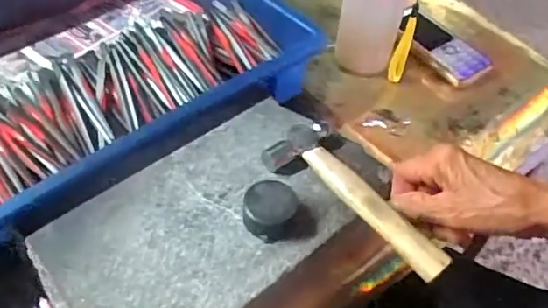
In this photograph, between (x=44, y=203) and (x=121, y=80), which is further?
(x=121, y=80)

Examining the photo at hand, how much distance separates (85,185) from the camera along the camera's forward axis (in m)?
0.40

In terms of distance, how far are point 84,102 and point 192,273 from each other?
0.593ft

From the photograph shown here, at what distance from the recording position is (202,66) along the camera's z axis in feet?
1.64

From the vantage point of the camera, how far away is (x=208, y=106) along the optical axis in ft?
1.48

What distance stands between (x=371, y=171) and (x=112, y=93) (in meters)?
0.22

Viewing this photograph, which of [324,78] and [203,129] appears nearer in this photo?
[203,129]

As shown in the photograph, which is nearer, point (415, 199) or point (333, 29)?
point (415, 199)

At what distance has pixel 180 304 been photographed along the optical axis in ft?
1.13

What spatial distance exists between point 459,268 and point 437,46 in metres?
0.24

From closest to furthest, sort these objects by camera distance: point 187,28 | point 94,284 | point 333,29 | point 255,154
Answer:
1. point 94,284
2. point 255,154
3. point 187,28
4. point 333,29

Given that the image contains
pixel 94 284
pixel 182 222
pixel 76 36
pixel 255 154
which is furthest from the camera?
pixel 76 36

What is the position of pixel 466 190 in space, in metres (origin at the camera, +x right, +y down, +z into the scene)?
(0.129, 0.024, 0.370)

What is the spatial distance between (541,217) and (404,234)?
86 millimetres

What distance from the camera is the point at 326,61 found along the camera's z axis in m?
0.61

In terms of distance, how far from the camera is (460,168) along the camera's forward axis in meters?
0.38

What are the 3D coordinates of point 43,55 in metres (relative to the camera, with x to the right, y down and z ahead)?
(-0.236, -0.101, 0.564)

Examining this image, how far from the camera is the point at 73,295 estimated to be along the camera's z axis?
0.34 metres

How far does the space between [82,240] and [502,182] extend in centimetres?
28.3

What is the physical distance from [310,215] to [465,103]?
280mm

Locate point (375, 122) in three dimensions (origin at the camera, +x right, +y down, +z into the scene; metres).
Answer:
(0.101, -0.032, 0.548)

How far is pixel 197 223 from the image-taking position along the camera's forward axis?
38.6cm

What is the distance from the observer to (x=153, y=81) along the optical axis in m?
0.48
